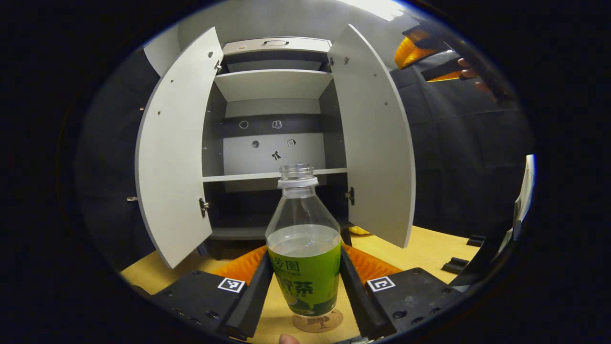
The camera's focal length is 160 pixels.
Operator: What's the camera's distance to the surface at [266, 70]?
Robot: 45.8 centimetres
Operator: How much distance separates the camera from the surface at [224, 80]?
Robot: 45.0 centimetres
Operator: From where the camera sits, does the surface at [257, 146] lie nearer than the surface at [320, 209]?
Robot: No
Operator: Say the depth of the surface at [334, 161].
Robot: 63.4 centimetres
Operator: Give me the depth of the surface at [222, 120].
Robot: 62.2 centimetres
